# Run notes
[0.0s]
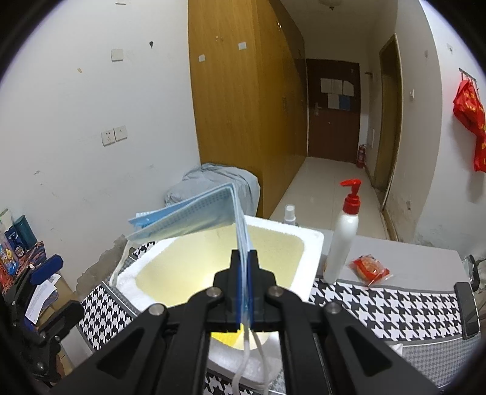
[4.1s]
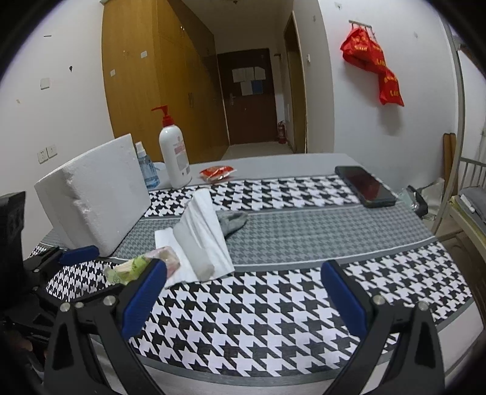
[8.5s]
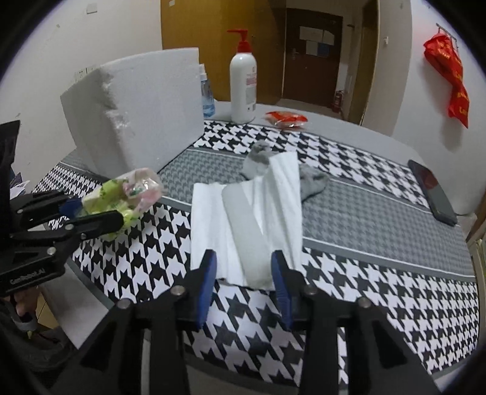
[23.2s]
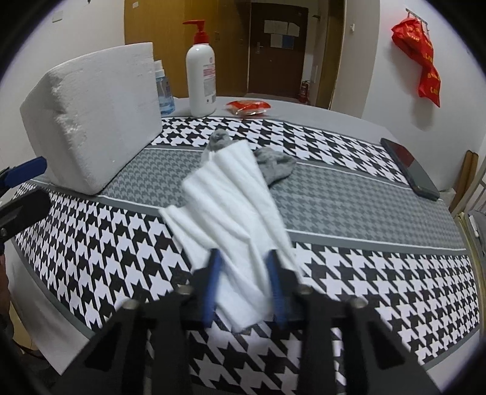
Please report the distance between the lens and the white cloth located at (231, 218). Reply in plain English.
Maybe 12.7 cm.

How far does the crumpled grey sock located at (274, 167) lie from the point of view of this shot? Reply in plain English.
Approximately 17.4 cm.

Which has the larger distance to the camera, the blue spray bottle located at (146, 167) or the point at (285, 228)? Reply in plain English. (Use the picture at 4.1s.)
I'd go with the blue spray bottle located at (146, 167).

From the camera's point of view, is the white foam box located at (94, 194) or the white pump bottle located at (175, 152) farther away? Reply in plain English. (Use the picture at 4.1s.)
The white pump bottle is farther.

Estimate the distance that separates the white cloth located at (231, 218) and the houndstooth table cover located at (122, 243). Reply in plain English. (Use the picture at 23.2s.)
10.0 cm or so.

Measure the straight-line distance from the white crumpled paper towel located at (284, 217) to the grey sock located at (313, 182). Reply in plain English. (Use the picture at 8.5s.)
It's about 7.3 cm.

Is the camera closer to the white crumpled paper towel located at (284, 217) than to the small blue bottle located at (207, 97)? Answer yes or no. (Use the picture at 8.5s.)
Yes

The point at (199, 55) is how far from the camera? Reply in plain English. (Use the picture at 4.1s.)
Its depth is about 192.4 cm.

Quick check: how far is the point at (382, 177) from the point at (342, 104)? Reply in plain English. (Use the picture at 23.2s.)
roughly 156.1 cm

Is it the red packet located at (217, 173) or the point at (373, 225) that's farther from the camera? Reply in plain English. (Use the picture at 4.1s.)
The red packet located at (217, 173), by depth.

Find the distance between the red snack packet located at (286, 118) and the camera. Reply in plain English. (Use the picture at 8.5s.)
The red snack packet located at (286, 118) sits about 31.6 cm away.

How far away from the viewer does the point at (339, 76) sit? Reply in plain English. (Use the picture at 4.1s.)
Looks like 90.1 cm.

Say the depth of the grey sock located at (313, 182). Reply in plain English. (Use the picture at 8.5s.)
Estimated at 19.3 cm.

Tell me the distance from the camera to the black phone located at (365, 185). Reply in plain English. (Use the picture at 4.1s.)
Looks like 30.4 cm.

